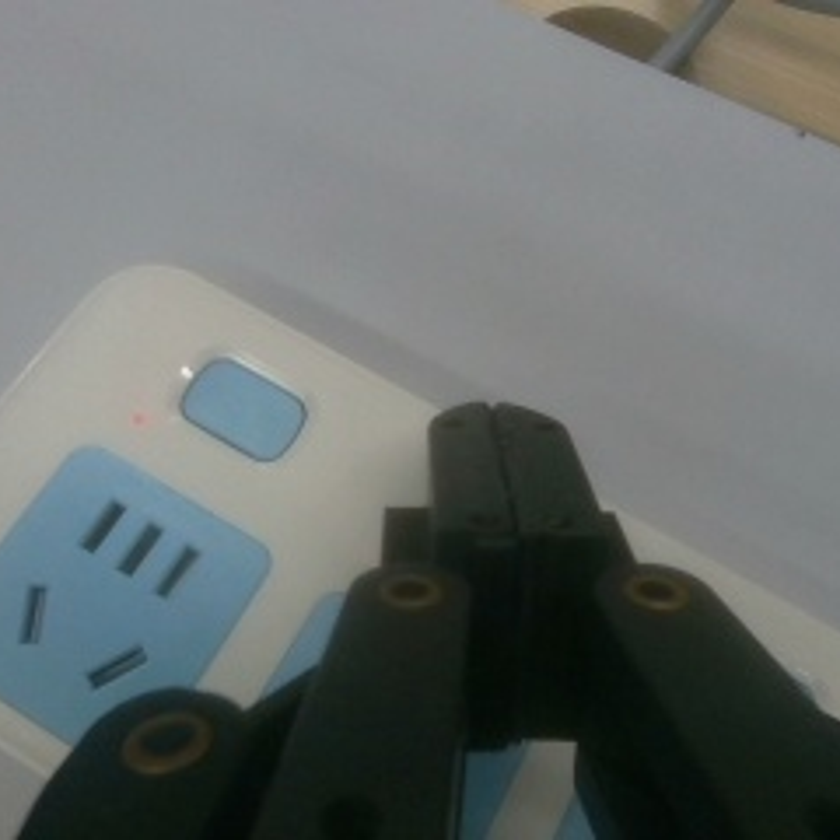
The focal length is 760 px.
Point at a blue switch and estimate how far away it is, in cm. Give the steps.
Position in the image: (239, 407)
Opposite edges: (193, 379), (295, 440)
Span in the image = sqrt((295 - 193)^2 + (440 - 379)^2) = 119 px
Real span: about 1.9 cm
Distance = focal length * real span / span in the image = 760 * 1.9 / 119 = 12.1 cm
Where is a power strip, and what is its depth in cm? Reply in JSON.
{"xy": [127, 547], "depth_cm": 10.6}
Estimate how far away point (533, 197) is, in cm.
17.0
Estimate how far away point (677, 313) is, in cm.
16.3
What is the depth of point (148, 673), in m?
0.101
